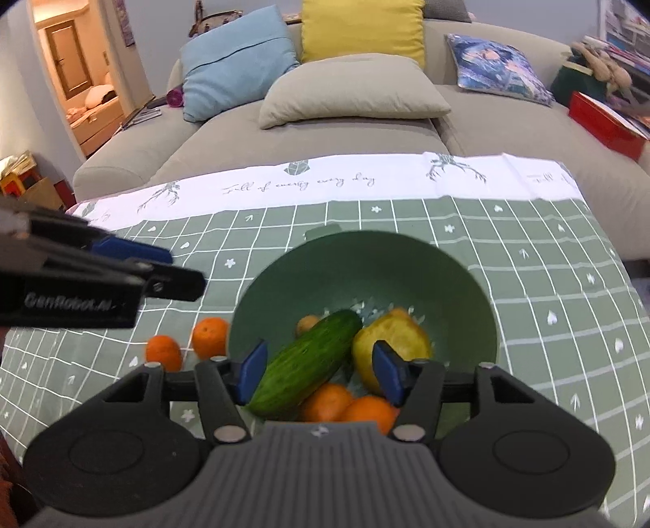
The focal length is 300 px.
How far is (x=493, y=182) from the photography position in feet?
1.426

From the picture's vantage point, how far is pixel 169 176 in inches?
24.97

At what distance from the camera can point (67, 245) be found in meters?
0.127

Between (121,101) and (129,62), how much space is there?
0.411 metres

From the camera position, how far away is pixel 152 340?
271mm

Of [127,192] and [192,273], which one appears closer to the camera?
[192,273]

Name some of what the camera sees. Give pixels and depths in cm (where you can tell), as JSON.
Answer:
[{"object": "grey sofa", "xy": [325, 134], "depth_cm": 60.5}, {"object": "yellow fruit", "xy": [389, 337]}, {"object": "cucumber", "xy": [308, 361], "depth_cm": 19.9}, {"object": "green colander bowl", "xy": [365, 240], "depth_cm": 27.1}]

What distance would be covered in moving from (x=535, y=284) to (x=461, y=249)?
103 millimetres

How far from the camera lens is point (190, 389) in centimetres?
8.8

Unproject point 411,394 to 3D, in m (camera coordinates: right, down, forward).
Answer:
(0.025, 0.033, 0.077)

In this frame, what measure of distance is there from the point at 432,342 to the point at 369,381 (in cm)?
8.3

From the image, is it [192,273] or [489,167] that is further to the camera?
[489,167]

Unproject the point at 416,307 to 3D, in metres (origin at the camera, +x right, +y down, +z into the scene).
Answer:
(0.092, 0.032, 0.283)

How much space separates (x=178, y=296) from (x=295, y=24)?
1.194 metres

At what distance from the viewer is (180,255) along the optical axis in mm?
412

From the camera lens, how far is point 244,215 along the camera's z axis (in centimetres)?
45.4

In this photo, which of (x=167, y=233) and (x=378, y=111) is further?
(x=378, y=111)

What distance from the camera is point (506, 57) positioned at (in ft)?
2.203
